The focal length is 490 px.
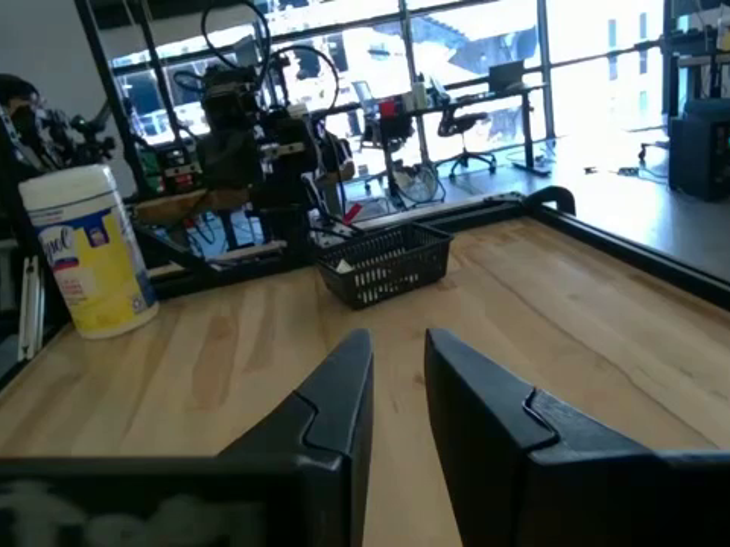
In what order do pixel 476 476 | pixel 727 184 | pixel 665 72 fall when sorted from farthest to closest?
pixel 665 72
pixel 727 184
pixel 476 476

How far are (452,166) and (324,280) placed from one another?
444.6 cm

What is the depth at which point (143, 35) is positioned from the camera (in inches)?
157.82

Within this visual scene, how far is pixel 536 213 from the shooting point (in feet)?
2.511

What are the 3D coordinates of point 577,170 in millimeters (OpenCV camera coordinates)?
(1895, -916, 4414)

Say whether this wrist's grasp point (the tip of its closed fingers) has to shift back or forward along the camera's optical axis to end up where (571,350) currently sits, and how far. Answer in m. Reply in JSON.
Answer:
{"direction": "forward", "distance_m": 0.313}

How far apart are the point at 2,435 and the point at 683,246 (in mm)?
2989

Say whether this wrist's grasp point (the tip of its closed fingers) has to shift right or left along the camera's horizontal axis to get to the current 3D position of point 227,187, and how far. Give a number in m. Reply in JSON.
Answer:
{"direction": "left", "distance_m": 0.165}

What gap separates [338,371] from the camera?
83 mm

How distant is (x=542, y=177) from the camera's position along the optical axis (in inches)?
172.16

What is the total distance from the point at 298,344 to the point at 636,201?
139.78 inches

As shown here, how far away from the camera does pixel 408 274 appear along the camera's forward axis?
58.8 cm

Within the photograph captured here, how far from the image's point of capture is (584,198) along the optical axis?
373.8 cm

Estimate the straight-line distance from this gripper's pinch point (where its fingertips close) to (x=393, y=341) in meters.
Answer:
0.390

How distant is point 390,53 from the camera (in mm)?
4471

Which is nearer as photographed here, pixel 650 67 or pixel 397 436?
pixel 397 436

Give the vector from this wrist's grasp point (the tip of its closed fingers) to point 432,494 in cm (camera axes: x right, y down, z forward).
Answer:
(3.2, 11.9, 19.6)

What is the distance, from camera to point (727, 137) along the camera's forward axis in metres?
3.054

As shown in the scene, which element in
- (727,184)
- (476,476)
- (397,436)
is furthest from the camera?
(727,184)

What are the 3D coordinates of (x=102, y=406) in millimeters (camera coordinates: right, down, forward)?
(-258, 131, 481)

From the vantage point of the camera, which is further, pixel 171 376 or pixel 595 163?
pixel 595 163

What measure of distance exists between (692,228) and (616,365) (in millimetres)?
2961

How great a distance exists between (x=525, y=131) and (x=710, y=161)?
182.4cm

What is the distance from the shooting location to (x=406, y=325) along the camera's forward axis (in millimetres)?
521

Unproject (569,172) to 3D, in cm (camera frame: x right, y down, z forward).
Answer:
(182.6, -90.2, 441.4)

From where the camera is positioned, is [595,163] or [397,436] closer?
[397,436]

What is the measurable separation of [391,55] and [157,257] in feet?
13.792
